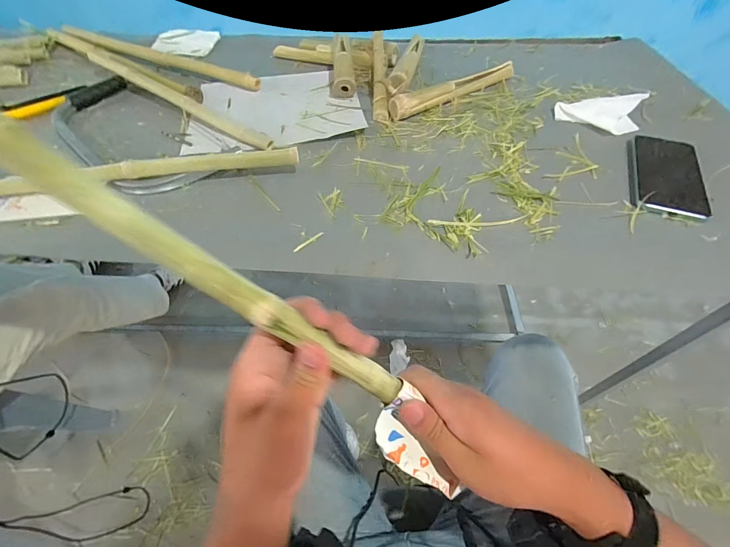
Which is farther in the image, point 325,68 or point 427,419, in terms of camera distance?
point 325,68

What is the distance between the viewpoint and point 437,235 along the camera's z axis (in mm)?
371

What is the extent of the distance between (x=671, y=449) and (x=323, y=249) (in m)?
1.304

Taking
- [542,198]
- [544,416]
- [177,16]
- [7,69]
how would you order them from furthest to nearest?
[177,16] > [7,69] > [544,416] > [542,198]

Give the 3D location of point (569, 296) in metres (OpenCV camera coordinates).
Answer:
(0.864, 0.098, 1.428)

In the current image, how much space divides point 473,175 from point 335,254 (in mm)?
227

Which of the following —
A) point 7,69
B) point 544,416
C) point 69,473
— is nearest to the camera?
point 544,416

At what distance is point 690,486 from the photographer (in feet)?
3.176

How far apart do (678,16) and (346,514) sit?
1.721m

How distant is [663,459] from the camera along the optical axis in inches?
39.95

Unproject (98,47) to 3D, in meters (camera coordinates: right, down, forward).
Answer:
(-0.500, -0.425, 0.636)

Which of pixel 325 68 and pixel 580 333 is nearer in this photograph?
pixel 325 68

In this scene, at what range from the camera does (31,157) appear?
163mm

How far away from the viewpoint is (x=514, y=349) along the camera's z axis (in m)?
0.553

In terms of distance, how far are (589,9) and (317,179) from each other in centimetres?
129.5

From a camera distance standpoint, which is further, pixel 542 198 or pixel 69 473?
pixel 69 473

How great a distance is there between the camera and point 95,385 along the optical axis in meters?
1.222

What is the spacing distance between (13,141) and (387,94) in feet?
1.651

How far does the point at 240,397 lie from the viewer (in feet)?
0.736

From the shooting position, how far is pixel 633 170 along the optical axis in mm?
443

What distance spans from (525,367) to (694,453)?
96.2 cm

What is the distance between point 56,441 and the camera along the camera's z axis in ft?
3.174

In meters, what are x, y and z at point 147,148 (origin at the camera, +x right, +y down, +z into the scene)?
(-0.322, -0.185, 0.500)
